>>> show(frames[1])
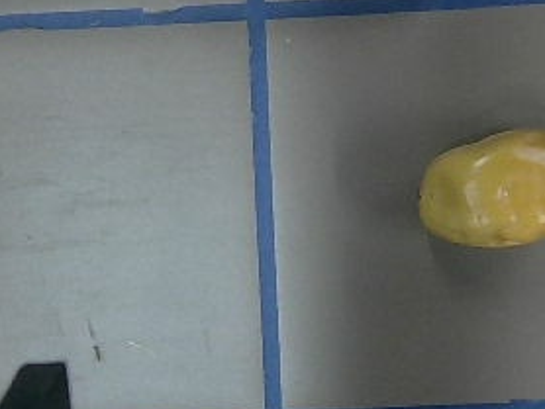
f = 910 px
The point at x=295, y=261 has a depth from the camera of 52 centimeters.
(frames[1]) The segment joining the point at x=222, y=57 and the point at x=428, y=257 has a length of 16 centimeters.
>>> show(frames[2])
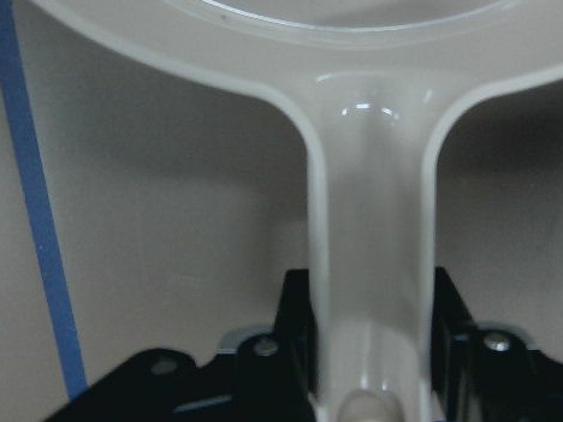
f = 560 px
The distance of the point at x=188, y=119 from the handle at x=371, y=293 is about 11 centimeters.
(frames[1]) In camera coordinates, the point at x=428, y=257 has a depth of 52 centimeters.
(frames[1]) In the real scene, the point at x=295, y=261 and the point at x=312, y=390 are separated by 8 centimeters, point to point.
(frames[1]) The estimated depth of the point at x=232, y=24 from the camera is 51 centimeters.
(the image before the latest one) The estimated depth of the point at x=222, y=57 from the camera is 52 centimeters.
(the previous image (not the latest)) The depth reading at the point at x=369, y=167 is 52 centimeters.
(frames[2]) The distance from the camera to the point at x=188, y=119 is 22 centimeters.
